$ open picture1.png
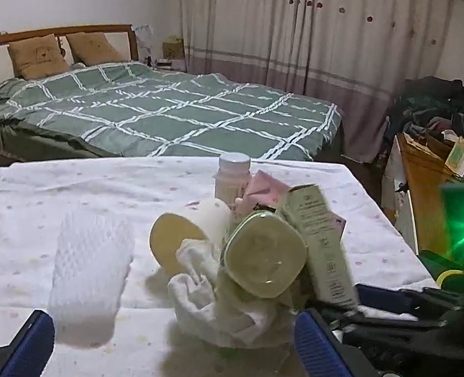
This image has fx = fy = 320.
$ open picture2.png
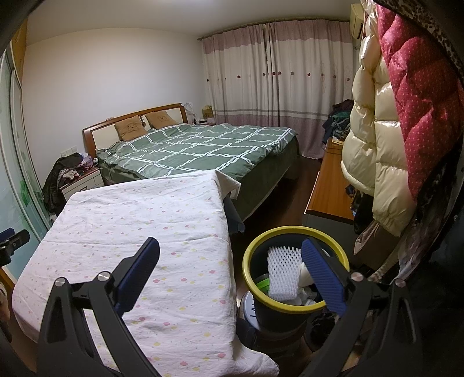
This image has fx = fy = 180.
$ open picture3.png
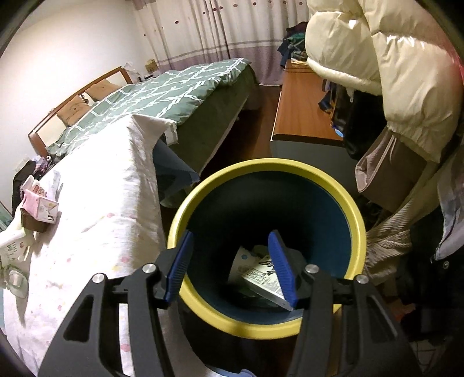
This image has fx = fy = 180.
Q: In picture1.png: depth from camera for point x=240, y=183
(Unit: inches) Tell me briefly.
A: The depth is 15.5 inches.
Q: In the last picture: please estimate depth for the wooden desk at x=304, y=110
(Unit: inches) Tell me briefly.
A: Its depth is about 23.6 inches.
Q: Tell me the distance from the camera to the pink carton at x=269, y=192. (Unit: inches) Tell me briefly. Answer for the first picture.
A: Somewhere near 13.9 inches.
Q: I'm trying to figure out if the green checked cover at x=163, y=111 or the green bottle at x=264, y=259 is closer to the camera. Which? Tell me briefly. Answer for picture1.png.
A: The green bottle is closest.
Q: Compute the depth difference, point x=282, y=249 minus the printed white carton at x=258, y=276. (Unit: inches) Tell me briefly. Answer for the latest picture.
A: My estimate is -7.3 inches.
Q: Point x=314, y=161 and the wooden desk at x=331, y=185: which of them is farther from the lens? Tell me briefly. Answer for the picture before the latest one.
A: Point x=314, y=161.
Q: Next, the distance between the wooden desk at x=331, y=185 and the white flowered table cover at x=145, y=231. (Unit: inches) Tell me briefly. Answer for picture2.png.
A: Roughly 34.7 inches.
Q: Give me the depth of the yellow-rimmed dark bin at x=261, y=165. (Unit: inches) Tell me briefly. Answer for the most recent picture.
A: That's 10.2 inches.
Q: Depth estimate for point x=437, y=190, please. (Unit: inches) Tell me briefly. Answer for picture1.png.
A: 49.0 inches or so.
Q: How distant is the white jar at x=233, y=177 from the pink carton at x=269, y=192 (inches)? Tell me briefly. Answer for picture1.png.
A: Looks like 2.3 inches.
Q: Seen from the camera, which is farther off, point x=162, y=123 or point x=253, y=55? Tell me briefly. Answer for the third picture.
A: Point x=253, y=55.
